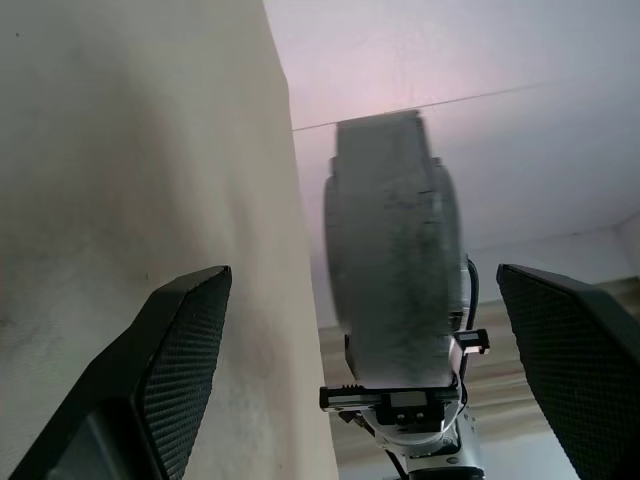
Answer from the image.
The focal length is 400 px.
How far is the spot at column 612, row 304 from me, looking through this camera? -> 0.071 m
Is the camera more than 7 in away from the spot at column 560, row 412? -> Nope
